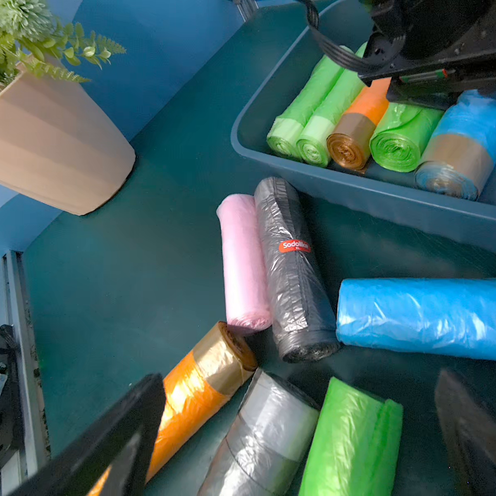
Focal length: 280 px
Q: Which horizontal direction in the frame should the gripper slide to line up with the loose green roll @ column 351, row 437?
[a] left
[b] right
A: [b] right
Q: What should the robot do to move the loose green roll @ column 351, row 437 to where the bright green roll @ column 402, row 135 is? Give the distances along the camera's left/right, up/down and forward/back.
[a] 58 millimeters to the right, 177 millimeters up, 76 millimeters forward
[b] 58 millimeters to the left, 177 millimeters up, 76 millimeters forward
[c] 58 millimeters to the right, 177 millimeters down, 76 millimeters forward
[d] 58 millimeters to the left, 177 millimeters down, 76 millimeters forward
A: [a] 58 millimeters to the right, 177 millimeters up, 76 millimeters forward
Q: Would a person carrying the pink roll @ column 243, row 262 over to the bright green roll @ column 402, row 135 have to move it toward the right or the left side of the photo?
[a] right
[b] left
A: [a] right
